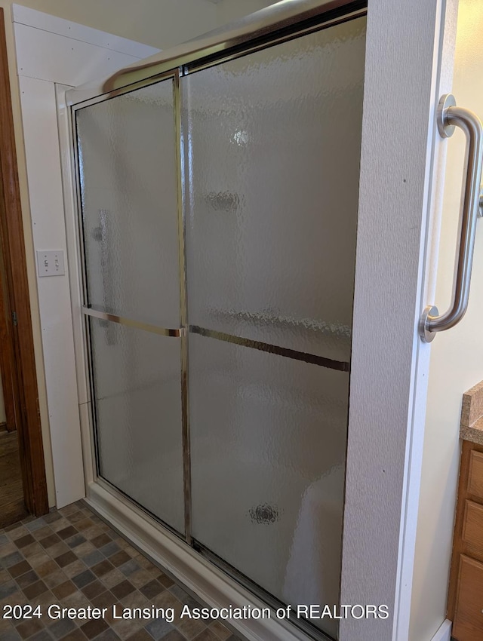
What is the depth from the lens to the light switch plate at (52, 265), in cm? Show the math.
Edge pixels: (36, 263), (65, 263)
True span across the line of sight ≈ 12.6 cm
Apparent span = 65 − 36 = 29 px
Focal length ≈ 450 px
Distance from the camera = focal length × true span / apparent span = 450 × 12.6 / 29 = 195.5 cm
